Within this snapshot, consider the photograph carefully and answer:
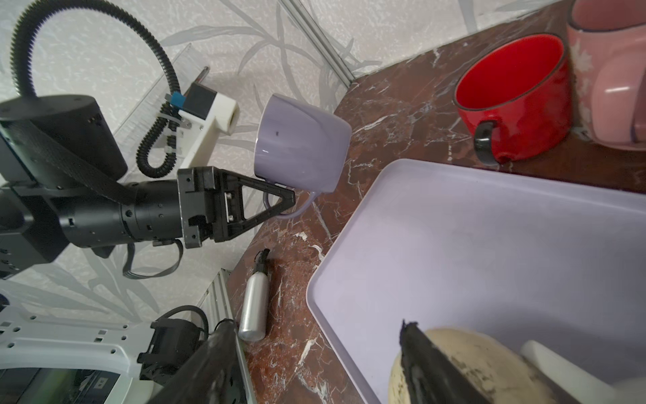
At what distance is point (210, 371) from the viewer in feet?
0.24

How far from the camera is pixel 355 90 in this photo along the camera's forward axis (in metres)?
0.68

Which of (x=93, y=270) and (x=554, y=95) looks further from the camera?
(x=93, y=270)

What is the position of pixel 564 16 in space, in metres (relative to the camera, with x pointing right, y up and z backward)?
(0.336, 0.236, -0.306)

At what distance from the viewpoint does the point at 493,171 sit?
10.76 inches

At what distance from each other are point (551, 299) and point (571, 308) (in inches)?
0.45

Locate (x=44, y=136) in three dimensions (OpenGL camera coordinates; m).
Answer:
(-0.176, 0.041, -0.148)

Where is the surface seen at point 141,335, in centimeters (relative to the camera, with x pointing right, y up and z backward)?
(-27.6, -19.7, -36.3)

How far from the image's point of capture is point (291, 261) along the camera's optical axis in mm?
476

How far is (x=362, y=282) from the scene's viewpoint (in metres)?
0.32

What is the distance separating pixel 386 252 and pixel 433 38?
0.48 meters

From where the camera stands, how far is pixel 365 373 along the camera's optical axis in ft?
0.84

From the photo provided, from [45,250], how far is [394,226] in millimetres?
372

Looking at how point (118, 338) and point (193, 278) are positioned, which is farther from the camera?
point (193, 278)

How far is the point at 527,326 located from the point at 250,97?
71.9 cm

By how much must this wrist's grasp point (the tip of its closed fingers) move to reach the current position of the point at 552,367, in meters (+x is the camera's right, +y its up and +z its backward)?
(0.136, -0.036, -0.034)

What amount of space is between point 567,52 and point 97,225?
423 mm

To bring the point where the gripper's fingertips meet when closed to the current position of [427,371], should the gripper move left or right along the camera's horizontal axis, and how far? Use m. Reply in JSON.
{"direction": "right", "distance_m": 0.037}

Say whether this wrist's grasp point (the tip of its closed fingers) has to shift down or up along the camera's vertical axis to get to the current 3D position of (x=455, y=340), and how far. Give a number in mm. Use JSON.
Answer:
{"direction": "down", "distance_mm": 34}

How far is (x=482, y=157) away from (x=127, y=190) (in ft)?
1.10

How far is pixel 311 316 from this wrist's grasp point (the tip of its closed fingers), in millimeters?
292

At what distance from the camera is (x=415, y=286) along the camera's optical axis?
26.6 cm

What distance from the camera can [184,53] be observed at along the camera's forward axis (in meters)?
0.51

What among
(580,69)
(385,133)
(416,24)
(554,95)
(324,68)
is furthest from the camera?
(324,68)

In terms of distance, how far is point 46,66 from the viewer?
1.546ft

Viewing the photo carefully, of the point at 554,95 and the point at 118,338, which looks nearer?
the point at 554,95

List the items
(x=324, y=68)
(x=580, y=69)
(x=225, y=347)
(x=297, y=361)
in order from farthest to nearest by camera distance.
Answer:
(x=324, y=68) → (x=297, y=361) → (x=580, y=69) → (x=225, y=347)
